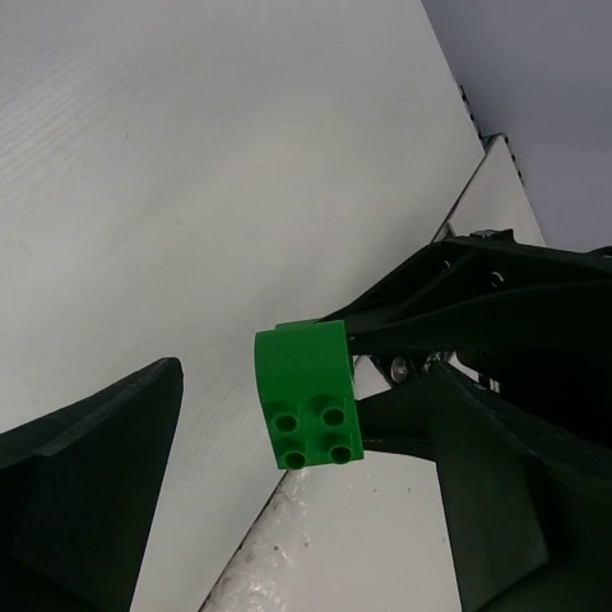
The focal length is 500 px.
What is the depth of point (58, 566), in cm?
8.1
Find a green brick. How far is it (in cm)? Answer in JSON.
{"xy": [302, 357], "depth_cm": 16.4}
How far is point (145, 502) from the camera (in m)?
0.120
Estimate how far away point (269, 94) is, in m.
0.415
